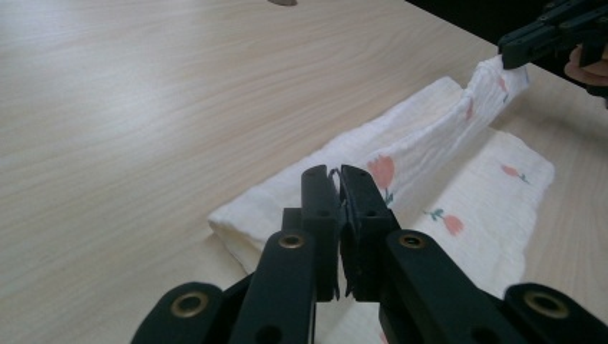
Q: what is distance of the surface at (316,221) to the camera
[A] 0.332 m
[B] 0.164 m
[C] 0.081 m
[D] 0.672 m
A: [C] 0.081 m
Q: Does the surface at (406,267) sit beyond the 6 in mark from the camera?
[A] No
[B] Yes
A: [A] No
